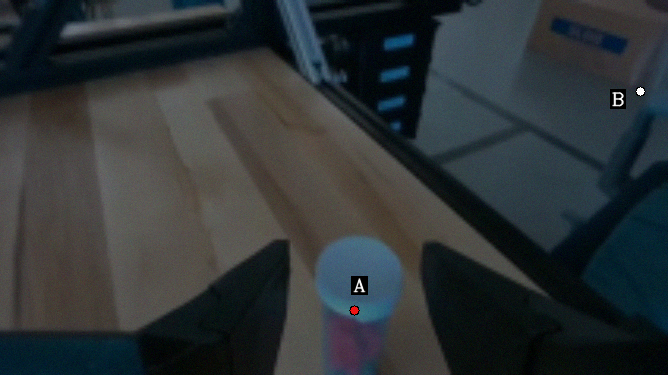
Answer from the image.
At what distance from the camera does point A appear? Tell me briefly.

Looks like 4.3 inches.

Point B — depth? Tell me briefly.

90.6 inches or so.

